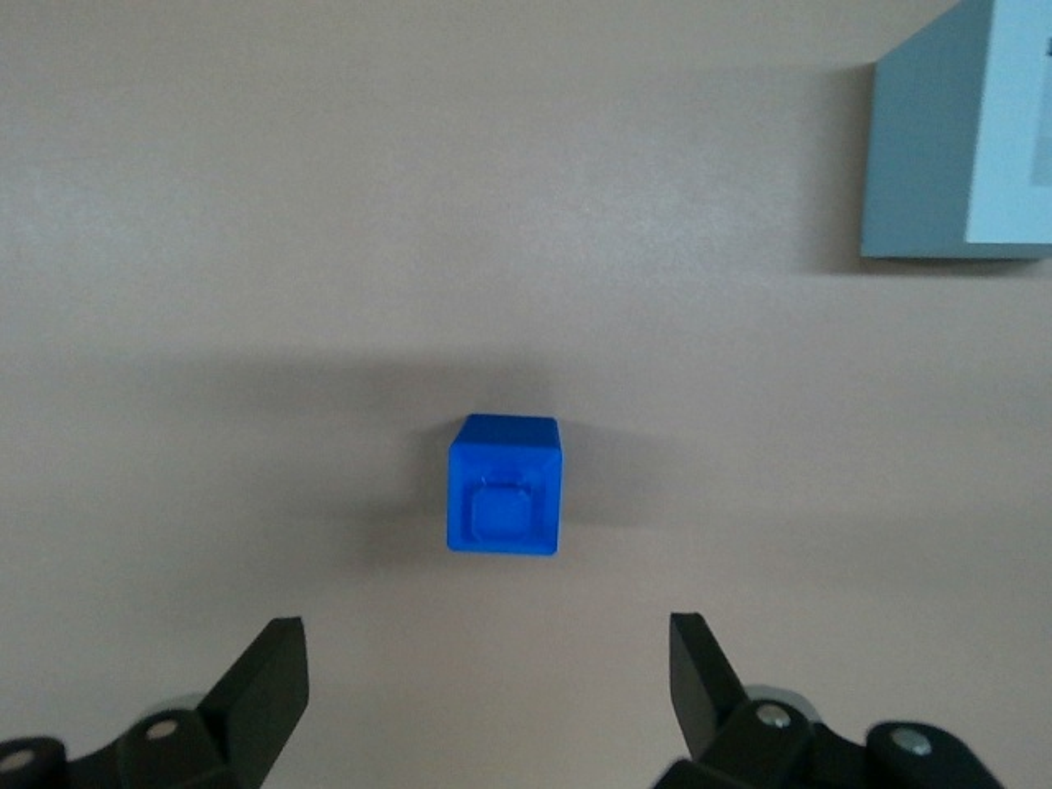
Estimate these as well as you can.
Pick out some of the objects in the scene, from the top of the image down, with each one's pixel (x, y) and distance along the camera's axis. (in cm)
1. light blue box: [960, 158]; 23.1 cm
2. blue cube: [505, 472]; 25.0 cm

